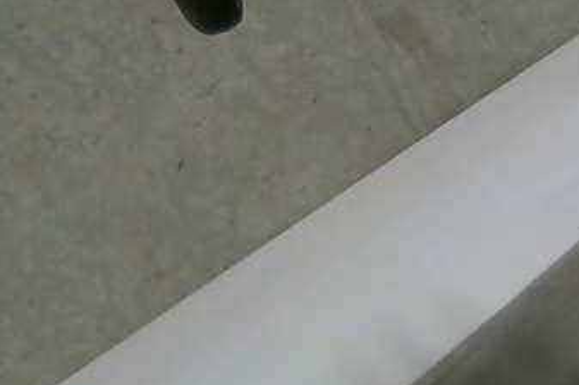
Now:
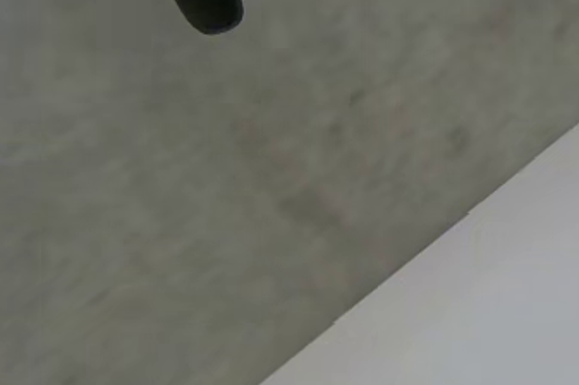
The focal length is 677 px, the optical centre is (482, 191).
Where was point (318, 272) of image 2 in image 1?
[409, 91]
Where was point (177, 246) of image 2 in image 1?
[282, 50]
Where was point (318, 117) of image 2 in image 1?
out of view
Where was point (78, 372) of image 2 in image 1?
[191, 156]
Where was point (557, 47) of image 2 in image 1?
out of view
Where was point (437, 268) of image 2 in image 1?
[525, 96]
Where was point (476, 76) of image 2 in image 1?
out of view
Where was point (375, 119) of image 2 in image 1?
out of view
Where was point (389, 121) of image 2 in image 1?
out of view
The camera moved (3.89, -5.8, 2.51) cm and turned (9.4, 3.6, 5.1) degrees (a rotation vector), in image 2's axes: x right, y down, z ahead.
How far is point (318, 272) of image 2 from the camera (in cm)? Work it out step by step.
Match in image 1: (409, 91)
Lens distortion: small
Without the rotation = (409, 91) rotated by (-9.4, -3.6, -5.1) degrees = (363, 211)
Parallax in y = 211 - 272 = -61 px
Pixels from centre = 211 - 191 = 20 px
Depth = (focal length × move down - pixels from centre × move ahead) / parallax = (677 × (-5.8) - 20 × 2.51) / (-61) = (-3926.6 - 50.2) / (-61) = -3976.8 / (-61) = 65.2 cm
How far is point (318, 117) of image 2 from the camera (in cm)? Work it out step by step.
Match in image 1: out of view, so can't triangulate
Depth ≈ 65.8 cm
